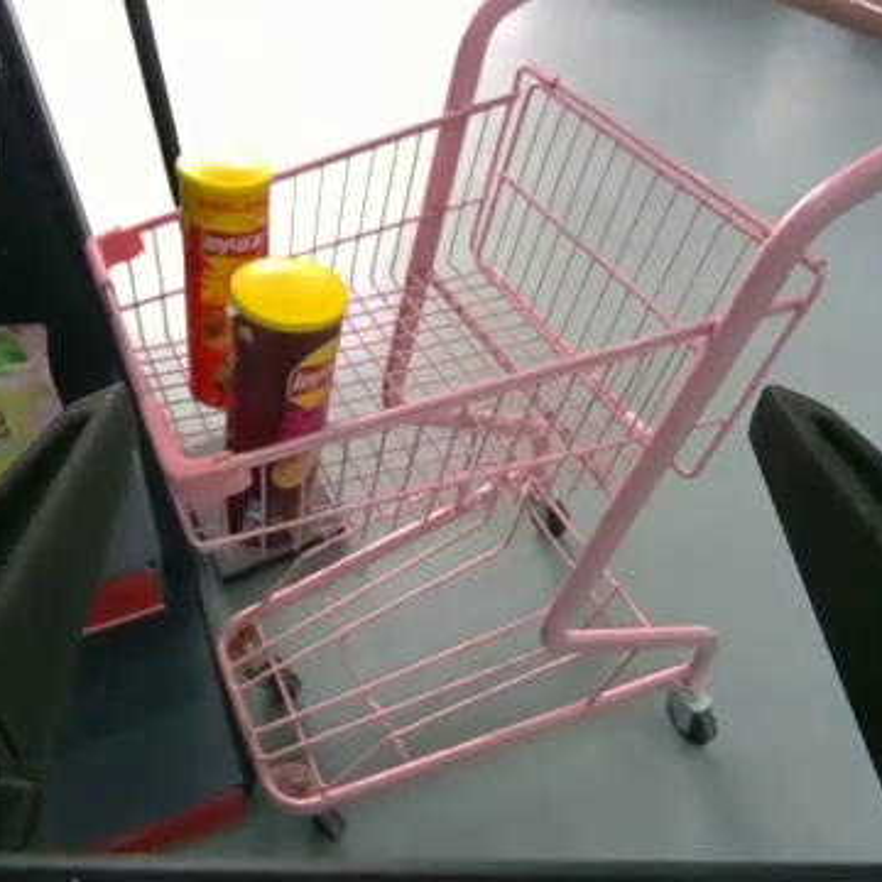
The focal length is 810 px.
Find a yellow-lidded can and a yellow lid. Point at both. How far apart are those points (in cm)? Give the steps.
Yellow-lidded can: pixel (224, 184), depth ≈ 57.6 cm
Yellow lid: pixel (290, 292), depth ≈ 47.2 cm
Difference in the image plane ≈ 11.2 cm
Depth difference = 57.6 - 47.2 = 10.4 cm
Straight-line distance = √(difference in the image plane² + depth difference²) = √(11.2² + 10.4²) = 15.3 cm
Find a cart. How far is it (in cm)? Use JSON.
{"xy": [383, 635], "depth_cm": 125.4}
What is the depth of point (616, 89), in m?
2.65
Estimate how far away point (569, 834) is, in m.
1.06
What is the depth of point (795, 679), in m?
1.20
